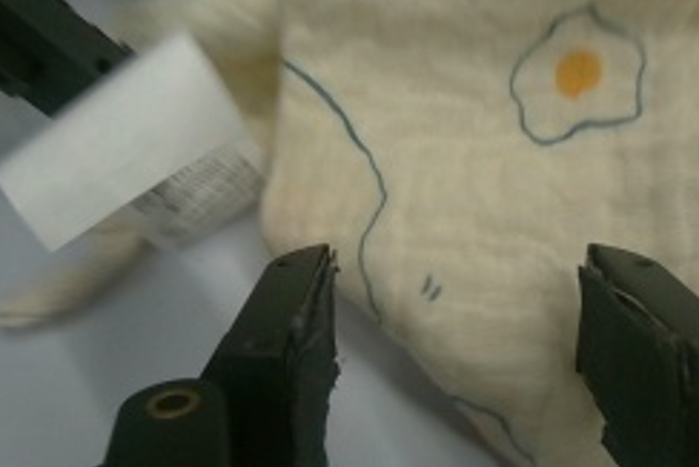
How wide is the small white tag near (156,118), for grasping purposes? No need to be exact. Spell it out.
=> two centimetres
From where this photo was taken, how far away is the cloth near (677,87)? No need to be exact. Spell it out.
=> twelve centimetres
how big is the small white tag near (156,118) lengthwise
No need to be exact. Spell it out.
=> four centimetres
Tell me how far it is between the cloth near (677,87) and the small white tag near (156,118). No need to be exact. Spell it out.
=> ten centimetres
